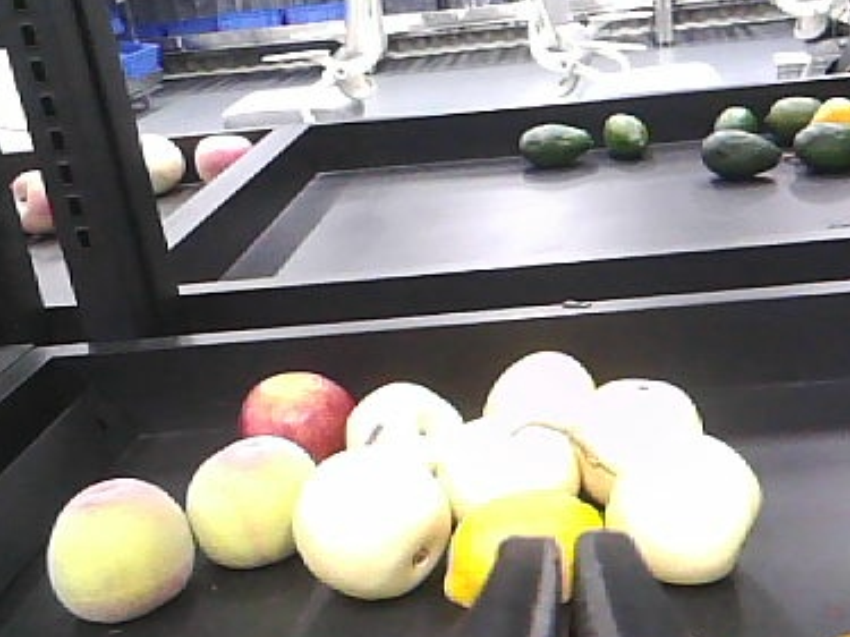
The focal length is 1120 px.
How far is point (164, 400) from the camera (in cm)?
85.7
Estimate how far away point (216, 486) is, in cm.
65.5
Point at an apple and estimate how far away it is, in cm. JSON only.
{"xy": [372, 513], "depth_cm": 60.0}
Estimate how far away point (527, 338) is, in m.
0.829
